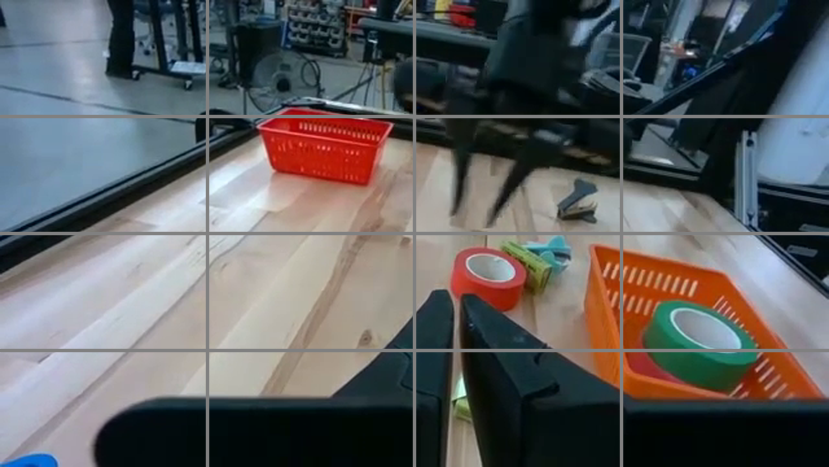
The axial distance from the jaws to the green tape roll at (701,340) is 12.5 centimeters.
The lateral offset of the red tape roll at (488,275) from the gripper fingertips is 4.6 centimeters right.
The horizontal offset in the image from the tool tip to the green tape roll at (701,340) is 16.6 centimeters right.
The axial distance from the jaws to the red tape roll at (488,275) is 21.3 centimeters.
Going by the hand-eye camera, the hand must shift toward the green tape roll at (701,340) down.
